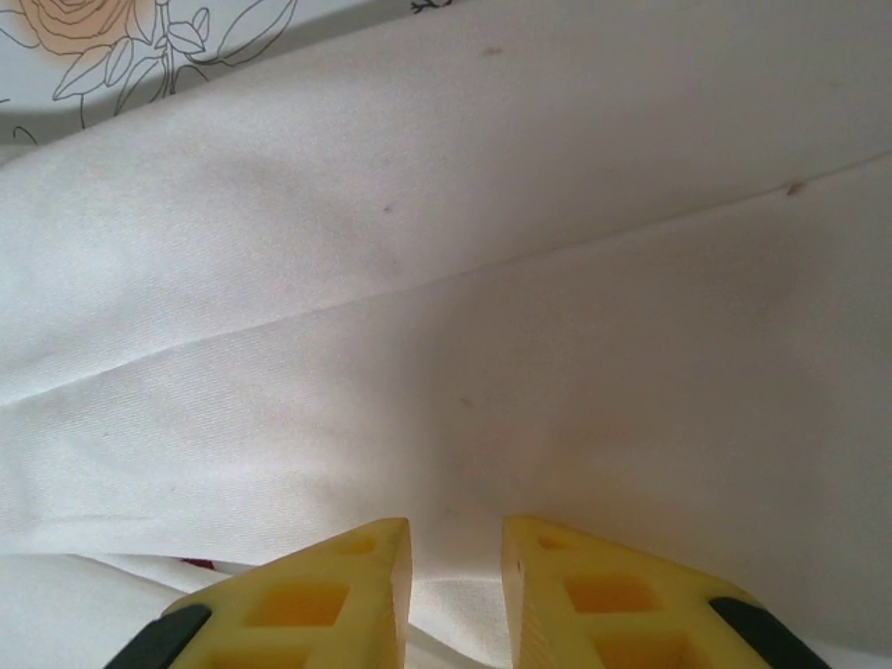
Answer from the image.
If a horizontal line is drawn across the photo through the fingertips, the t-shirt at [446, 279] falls above it.
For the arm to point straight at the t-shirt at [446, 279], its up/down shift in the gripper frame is 1.7 inches up.
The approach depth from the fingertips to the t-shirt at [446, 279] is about 0.5 inches.
